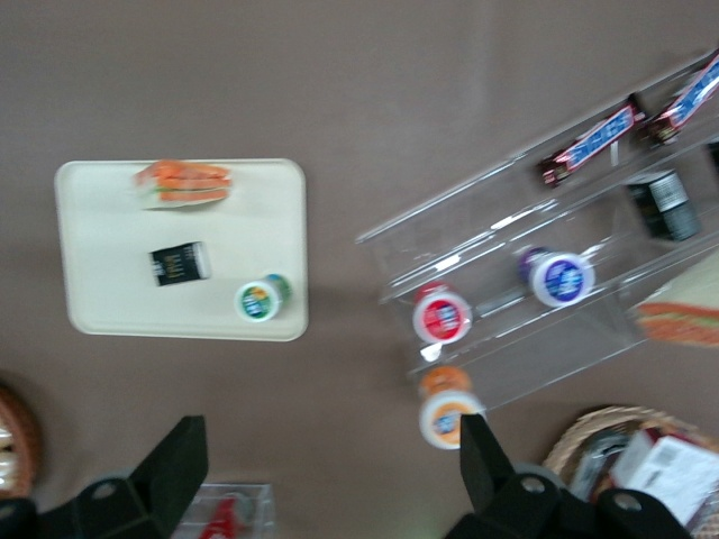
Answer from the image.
Prompt: For the gum, what's the left/right correction for the gripper in inches?
Response: Left: 5 inches.

Prompt: From the fingertips, how far forward (along the gripper axis) is the gum in inches?
Response: Roughly 16 inches.

